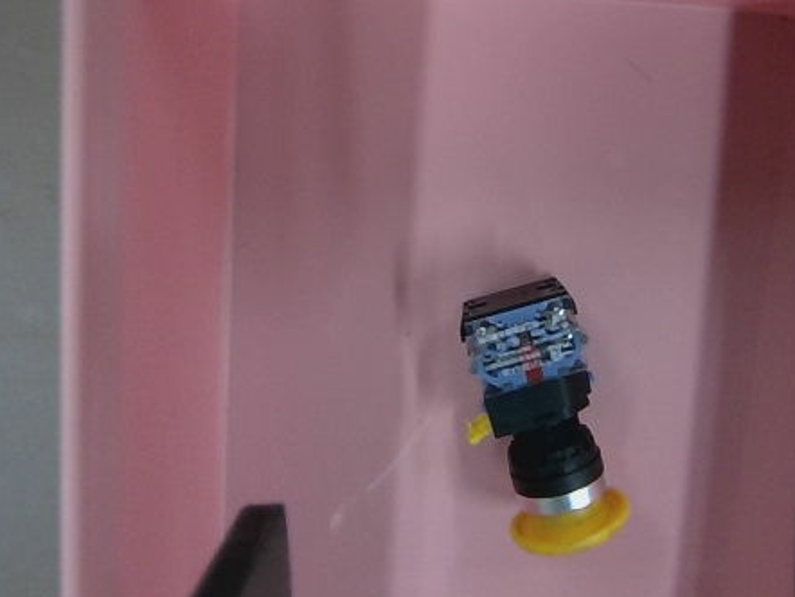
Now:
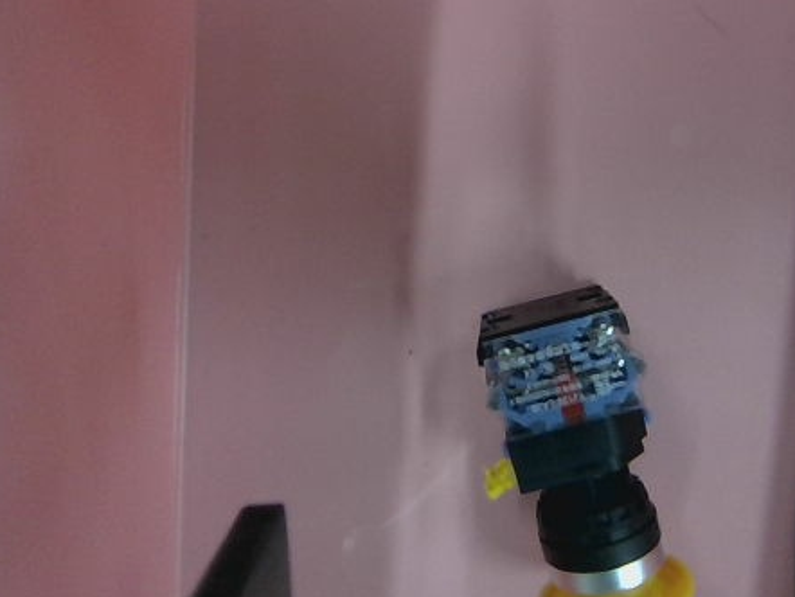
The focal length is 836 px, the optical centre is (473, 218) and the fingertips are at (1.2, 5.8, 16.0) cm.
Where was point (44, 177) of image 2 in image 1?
[148, 208]
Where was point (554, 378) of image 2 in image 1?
[519, 349]
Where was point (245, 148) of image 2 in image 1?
[276, 176]
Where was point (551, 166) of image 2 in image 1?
[515, 185]
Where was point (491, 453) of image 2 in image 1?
[472, 408]
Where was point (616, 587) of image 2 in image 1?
[568, 507]
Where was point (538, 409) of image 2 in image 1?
[507, 373]
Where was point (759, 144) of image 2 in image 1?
[678, 166]
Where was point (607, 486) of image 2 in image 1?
[561, 431]
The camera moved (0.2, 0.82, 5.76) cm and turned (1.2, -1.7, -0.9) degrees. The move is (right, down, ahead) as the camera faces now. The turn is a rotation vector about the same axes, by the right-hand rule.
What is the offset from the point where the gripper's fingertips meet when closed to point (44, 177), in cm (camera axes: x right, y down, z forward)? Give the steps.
Same point in image 1: (148, 208)
Lens distortion: small
Without the rotation = (148, 208) rotated by (-1.2, 1.7, 0.9) degrees = (176, 221)
Parallax in x = 176 − 44 = 132 px
Pixels from centre = 176 − 473 = -297 px
Depth = (focal length × move right − pixels from centre × move ahead) ÷ parallax = (836 × 0.2 − (-297) × 5.76) ÷ 132 = (167.2 − (-1710.72)) ÷ 132 = 1877.92 ÷ 132 = 14.2 cm
Right of the camera = (x − centre x) × depth ÷ focal length = (44 − 473) × 14.2 ÷ 836 = -7.3 cm
Down from the camera = (y − centre y) × depth ÷ focal length = (177 − 218) × 14.2 ÷ 836 = -0.7 cm
Offset = (right, down, depth) − fingertips = (-7.3, -0.7, 14.2) − (1.2, 5.8, 16.0) = (-8.5, -6.5, -1.8) cm
Would the fingertips close on that exact spot? no
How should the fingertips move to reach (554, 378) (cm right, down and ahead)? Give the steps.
Same point in image 1: (519, 349)
Lens distortion: small
Without the rotation = (519, 349) rotated by (-1.2, 1.7, 0.9) degrees = (542, 368)
Parallax in x = 542 − 554 = -12 px
Pixels from centre = 542 − 473 = 69 px
Depth = (focal length × move right − pixels from centre × move ahead) ÷ parallax = (836 × 0.2 − 69 × 5.76) ÷ (-12) = (167.2 − 397.44) ÷ (-12) = -230.24 ÷ (-12) = 19.2 cm
Right of the camera = (x − centre x) × depth ÷ focal length = (554 − 473) × 19.2 ÷ 836 = 1.9 cm
Down from the camera = (y − centre y) × depth ÷ focal length = (378 − 218) × 19.2 ÷ 836 = 3.7 cm
Offset = (right, down, depth) − fingertips = (1.9, 3.7, 19.2) − (1.2, 5.8, 16.0) = (0.7, -2.1, 3.2) cm
Would the fingertips close on that exact spot? no
